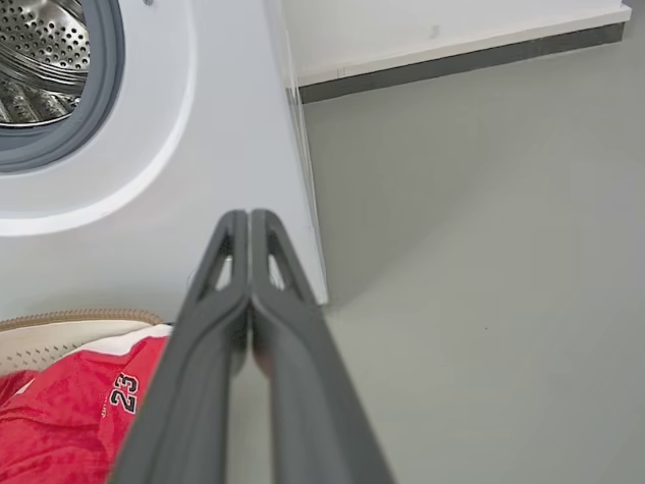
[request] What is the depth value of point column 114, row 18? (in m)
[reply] 0.410m, roughly.
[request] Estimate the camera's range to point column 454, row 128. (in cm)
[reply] Looks like 97.7cm.
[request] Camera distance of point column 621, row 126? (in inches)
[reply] 36.1in or so.
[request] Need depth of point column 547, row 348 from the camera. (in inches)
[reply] Close to 25.7in.
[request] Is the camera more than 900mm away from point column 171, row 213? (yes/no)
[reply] No
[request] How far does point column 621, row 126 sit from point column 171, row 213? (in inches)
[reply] Close to 30.8in.
